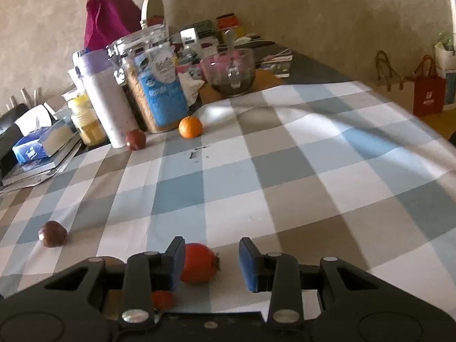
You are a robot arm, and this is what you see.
width of the orange located at <189, 127> less than 9.1 cm? Answer: Yes
Camera directions only: what left/right, up/down and forward/back move takes the jar located at <86, 121> to the orange located at <189, 127>? Answer in cm. Answer: 23.1 cm right, 4.1 cm down, 8.9 cm back
